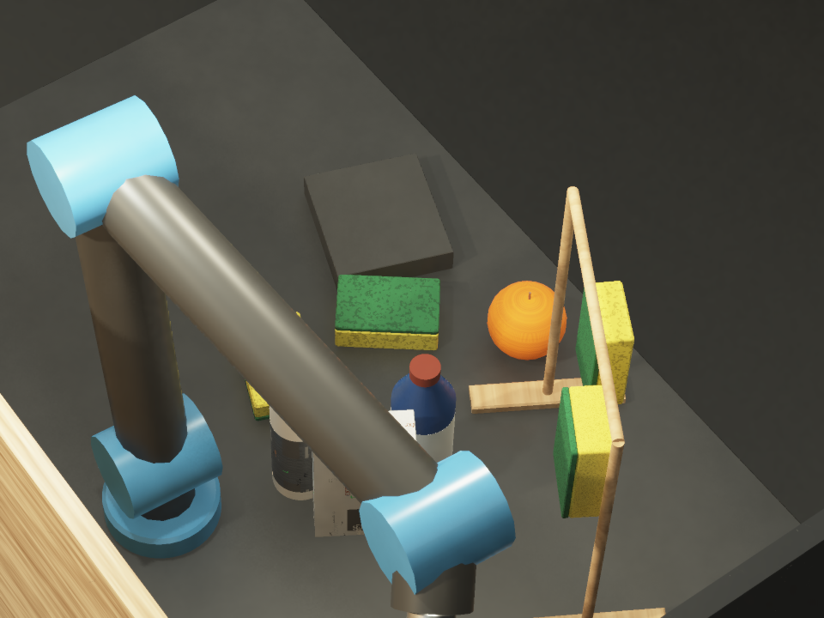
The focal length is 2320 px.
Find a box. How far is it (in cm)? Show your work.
Position in the image: (378, 220)
Edge pixels: (319, 234), (437, 210)
Span in the image = sqrt((437 - 319)^2 + (234 - 210)^2) = 120 px
Real span: about 13.2 cm
Distance = focal length * real span / span in the image = 2320 * 13.2 / 120 = 255.2 cm
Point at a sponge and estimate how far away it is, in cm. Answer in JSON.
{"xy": [581, 451], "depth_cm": 199.1}
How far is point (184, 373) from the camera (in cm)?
241.7
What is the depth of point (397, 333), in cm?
241.9
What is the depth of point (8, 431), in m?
1.81
